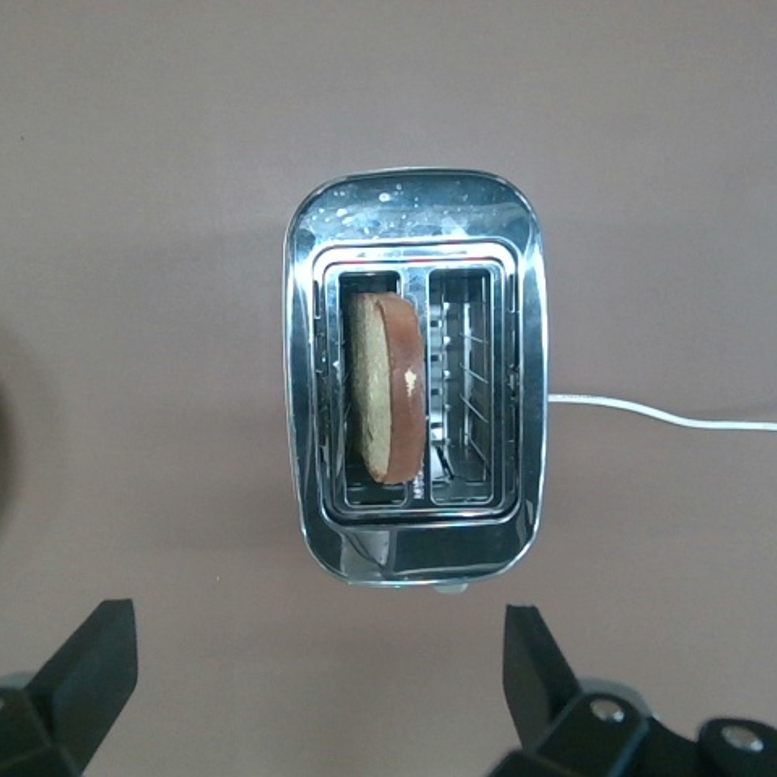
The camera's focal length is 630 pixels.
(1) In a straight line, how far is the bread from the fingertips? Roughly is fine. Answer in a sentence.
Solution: Distance from the claw tips to the bread is estimated at 173 millimetres.
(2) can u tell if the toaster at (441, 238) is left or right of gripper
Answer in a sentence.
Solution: With respect to the fingers, the toaster is located on the right.
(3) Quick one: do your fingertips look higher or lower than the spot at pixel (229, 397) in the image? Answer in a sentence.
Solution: The fingertips are lower in the image.
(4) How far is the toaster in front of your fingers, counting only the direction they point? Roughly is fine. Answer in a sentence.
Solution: Along the gripper's pointing direction, the toaster lies ahead of the fingertips by 206 millimetres.
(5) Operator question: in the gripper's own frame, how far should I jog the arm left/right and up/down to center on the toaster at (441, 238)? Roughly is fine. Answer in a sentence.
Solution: Aligning the claw with the toaster at (441, 238) in the gripper frame takes 54 millimetres to the right and 123 millimetres up.
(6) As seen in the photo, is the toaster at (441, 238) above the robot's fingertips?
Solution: Yes.
